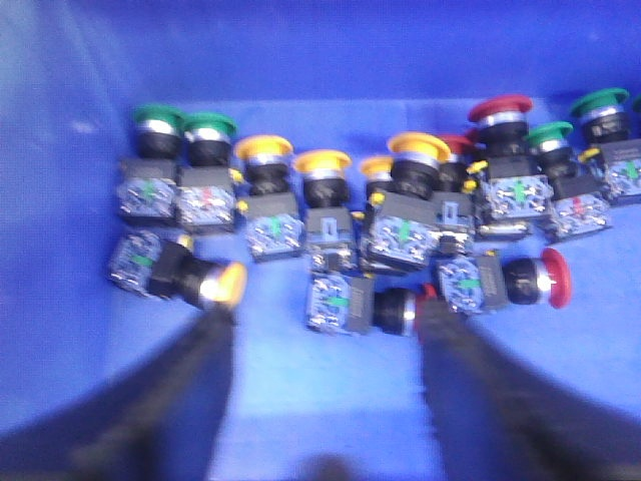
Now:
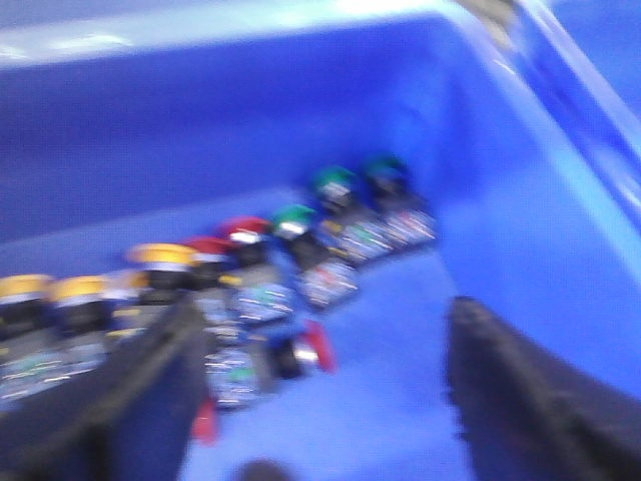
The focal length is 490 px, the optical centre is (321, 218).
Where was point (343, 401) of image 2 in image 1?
[563, 337]
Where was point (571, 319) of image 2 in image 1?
out of view
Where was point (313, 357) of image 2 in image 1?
[546, 285]
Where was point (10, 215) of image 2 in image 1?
[263, 74]
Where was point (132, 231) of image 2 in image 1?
[364, 113]
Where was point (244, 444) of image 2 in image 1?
hidden
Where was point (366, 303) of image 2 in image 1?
[604, 242]
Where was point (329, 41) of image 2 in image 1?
out of view
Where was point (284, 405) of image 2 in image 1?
[500, 324]
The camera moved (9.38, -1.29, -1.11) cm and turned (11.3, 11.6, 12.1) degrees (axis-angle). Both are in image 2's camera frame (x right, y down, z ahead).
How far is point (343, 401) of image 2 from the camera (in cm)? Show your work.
In image 1: (563, 337)
Lens distortion: small
Without the rotation = (563, 337) rotated by (-11.3, -11.6, -12.1) degrees = (488, 387)
Disparity in x = 488 - 343 = 145 px
Pixels from centre = 488 - 321 = 167 px
Depth = (focal length · move right - pixels from centre · move ahead) / disparity = (490 · 9.38 - 167 · (-1.11)) / 145 = (4596.2 - (-185.37)) / 145 = 4781.57 / 145 = 33.0 cm
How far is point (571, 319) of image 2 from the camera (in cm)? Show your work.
In image 1: out of view, so can't triangulate
Depth ≈ 26.8 cm
